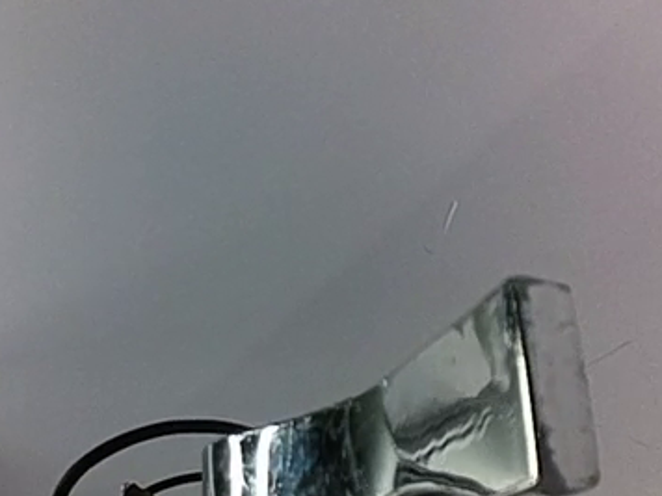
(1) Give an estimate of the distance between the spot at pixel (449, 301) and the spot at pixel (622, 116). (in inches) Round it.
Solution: 10
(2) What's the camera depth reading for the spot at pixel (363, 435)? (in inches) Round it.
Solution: 3
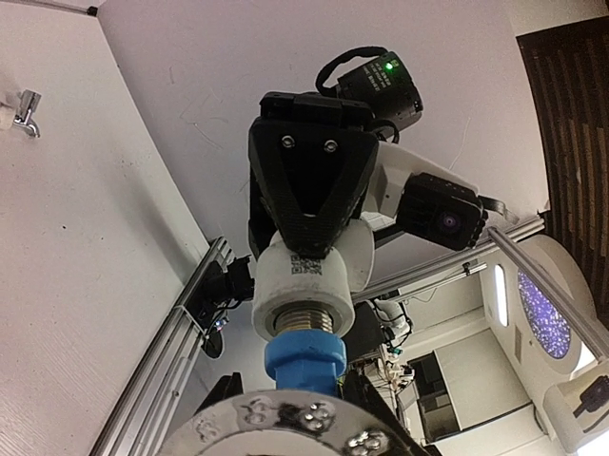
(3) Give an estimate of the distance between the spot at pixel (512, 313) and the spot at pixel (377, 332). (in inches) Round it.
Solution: 137
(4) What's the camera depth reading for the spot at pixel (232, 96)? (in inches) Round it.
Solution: 29
